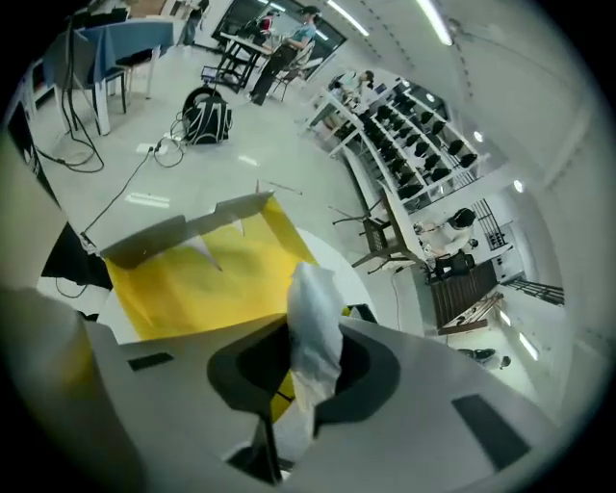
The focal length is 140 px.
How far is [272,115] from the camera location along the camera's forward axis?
1755 mm

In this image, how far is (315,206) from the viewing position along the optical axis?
1492 millimetres

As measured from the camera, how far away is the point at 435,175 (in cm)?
138.1

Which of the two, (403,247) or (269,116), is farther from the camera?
(269,116)

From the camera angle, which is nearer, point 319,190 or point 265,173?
point 265,173

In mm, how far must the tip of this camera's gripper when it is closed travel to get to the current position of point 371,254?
1240

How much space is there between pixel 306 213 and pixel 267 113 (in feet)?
5.832

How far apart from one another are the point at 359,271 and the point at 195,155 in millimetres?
1895

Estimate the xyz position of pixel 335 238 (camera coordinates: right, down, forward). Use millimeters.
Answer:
(277, -48, 1497)

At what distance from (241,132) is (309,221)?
1.210m

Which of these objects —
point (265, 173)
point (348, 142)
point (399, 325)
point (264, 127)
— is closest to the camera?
point (265, 173)

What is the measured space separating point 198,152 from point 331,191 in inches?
59.67

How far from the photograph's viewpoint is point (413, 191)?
1622mm

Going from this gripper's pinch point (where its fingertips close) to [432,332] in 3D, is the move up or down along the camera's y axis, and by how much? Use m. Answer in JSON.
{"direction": "down", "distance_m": 1.728}

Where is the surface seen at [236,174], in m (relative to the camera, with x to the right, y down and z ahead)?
(-0.584, -0.548, 1.030)

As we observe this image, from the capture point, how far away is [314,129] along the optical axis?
2444 mm

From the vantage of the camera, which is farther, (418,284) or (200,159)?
(418,284)

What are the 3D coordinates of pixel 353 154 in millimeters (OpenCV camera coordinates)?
(959, -1897, 2751)

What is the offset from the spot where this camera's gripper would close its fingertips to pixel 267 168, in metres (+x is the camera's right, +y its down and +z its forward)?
(-0.394, -0.771, 1.161)

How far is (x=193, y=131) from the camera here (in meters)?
0.725

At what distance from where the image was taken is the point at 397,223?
97.7 centimetres

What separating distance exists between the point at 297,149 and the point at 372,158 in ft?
7.946

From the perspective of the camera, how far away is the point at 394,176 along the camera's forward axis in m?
2.012

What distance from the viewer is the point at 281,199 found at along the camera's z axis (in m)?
1.238

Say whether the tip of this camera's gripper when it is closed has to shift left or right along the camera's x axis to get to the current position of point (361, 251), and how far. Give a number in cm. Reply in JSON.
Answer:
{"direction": "right", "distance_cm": 65.7}

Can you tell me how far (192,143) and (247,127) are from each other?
0.756 meters

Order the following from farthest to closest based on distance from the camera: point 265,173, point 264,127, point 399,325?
point 399,325 > point 264,127 > point 265,173
